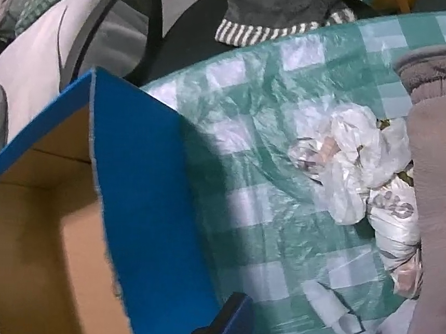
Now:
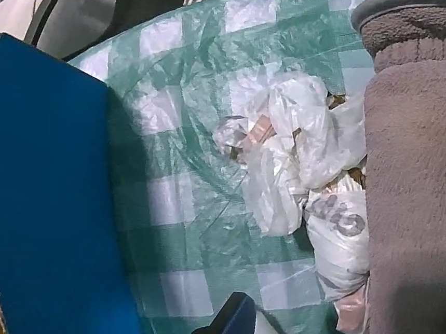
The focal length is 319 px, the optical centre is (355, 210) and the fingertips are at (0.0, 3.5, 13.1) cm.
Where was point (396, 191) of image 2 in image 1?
[433, 186]
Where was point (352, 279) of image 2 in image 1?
[406, 250]
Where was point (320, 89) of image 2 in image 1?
[370, 116]
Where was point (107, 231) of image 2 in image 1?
[190, 235]
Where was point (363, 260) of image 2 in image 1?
[414, 235]
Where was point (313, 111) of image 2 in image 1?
[370, 132]
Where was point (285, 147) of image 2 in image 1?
[350, 159]
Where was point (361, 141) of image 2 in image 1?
[405, 153]
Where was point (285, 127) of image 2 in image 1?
[348, 145]
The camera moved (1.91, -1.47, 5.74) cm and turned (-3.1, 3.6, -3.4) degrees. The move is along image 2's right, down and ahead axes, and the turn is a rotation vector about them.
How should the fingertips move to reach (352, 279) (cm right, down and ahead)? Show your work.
Match in image 1: (406, 250)
Lens distortion: small
Without the rotation = (406, 250) rotated by (3.1, -3.6, 3.4) degrees = (383, 235)
Parallax in y = 235 - 279 = -44 px
Pixels from centre = 235 - 210 = 25 px
Depth = (focal length × move down - pixels from centre × move ahead) / parallax = (319 × (-1.47) - 25 × 5.74) / (-44) = (-468.93 - 143.5) / (-44) = -612.43 / (-44) = 13.9 cm
Right of the camera = (x - centre x) × depth / focal length = (352 - 355) × 13.9 / 319 = -0.1 cm
Down from the camera = (y - centre y) × depth / focal length = (279 - 210) × 13.9 / 319 = 3.0 cm
From the fingertips = (right, down, depth) - fingertips = (-0.1, 3.0, 13.9) - (0.0, 3.5, 13.1) = (-0.1, -0.5, 0.8) cm
Would the fingertips close on that exact spot? maybe
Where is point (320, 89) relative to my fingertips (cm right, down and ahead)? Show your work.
Match in image 1: (370, 116)
Lens distortion: too large to triangulate
Estimated depth ≈ 14.9 cm
Right of the camera ≈ -1.8 cm
Down from the camera ≈ -6.0 cm
From the fingertips = (right, down, depth) - fingertips = (-1.8, -6.0, 14.9) - (0.0, 3.5, 13.1) = (-1.8, -9.5, 1.8) cm
Would the fingertips close on that exact spot? no
